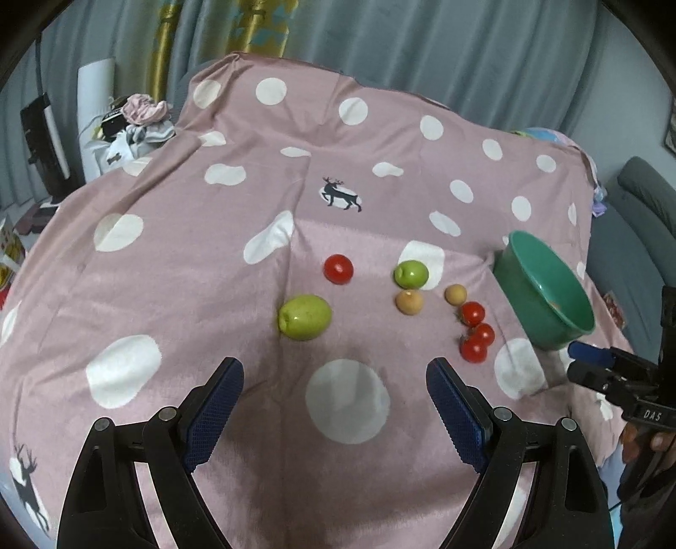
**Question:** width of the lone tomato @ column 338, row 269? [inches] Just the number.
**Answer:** 1.2

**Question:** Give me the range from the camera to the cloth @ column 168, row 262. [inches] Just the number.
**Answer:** 8.8

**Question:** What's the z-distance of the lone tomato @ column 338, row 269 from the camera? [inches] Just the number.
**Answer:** 10.1

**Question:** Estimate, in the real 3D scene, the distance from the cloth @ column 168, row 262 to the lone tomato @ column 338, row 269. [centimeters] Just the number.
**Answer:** 17.4

